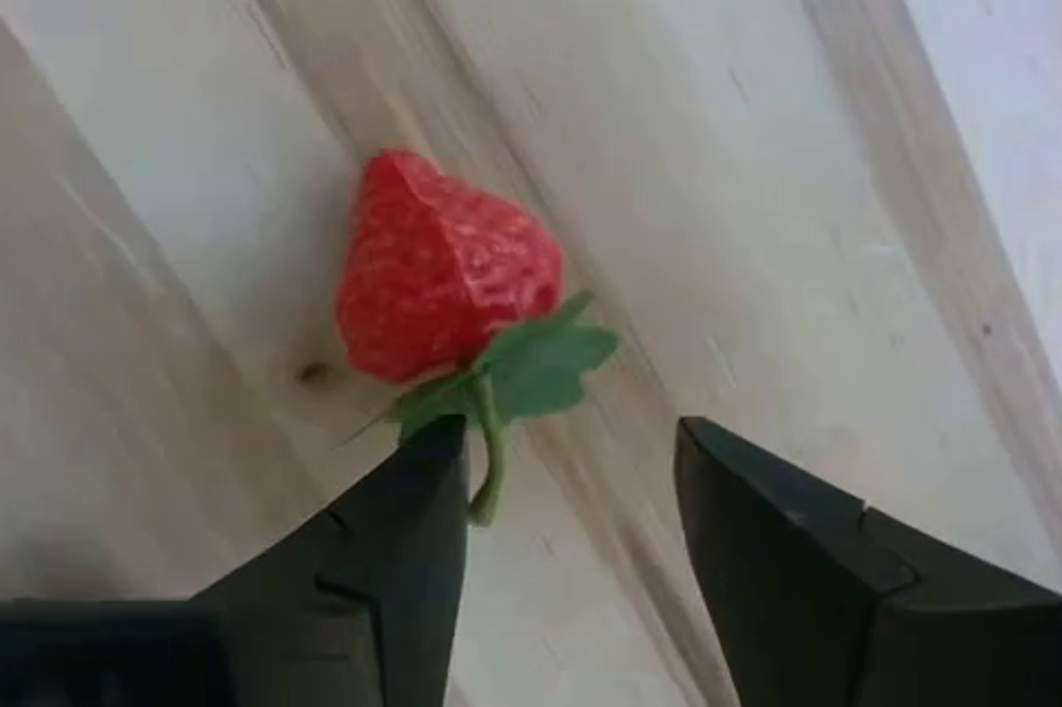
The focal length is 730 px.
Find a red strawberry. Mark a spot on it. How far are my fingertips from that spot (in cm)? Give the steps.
Where the fingertips would meet: pixel (590, 449), depth: about 10.9 cm
Red strawberry: pixel (453, 255), depth: about 10.1 cm
Forward = object depth - fingertip depth = 10.1 - 10.9 = -0.8 cm
Right of the fingertips: about -2.0 cm
Down from the fingertips: about -2.8 cm
Straight-line distance = sqrt(forward^2 + right^2 + down^2) = sqrt((-0.8)^2 + (-2.0)^2 + (-2.8)^2) = 3.5 cm
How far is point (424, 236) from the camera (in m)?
0.10
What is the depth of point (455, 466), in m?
0.09
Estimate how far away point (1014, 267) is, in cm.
13.8
